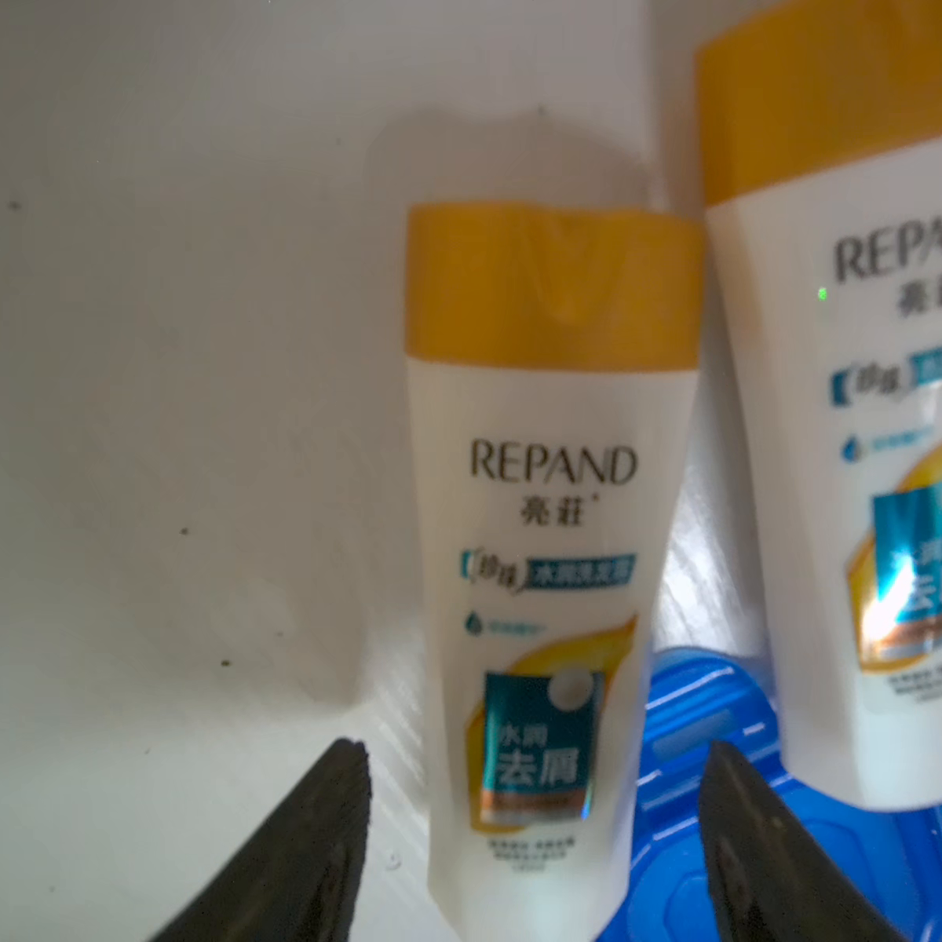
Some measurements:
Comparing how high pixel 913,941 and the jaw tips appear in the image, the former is lower.
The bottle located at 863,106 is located 105 millimetres from the end effector's fingertips.
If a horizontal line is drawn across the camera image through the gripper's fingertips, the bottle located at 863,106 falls above it.
